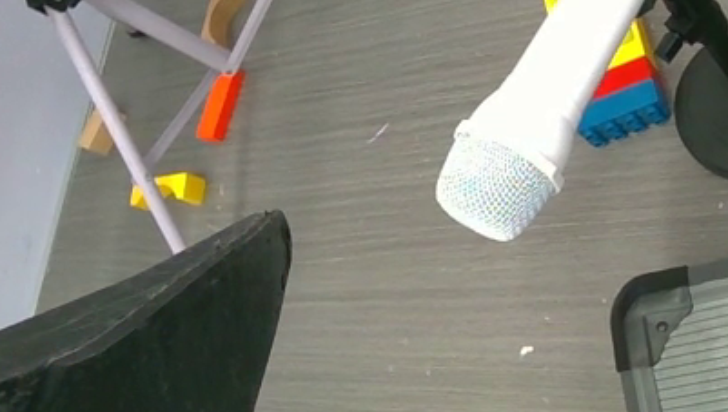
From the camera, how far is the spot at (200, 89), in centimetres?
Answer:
84.3
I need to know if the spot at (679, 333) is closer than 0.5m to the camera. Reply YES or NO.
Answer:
YES.
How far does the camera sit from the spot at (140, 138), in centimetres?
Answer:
90.9
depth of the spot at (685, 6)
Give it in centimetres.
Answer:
37.1
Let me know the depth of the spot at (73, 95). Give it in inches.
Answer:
41.6
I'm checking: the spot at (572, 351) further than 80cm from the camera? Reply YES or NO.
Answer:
NO.
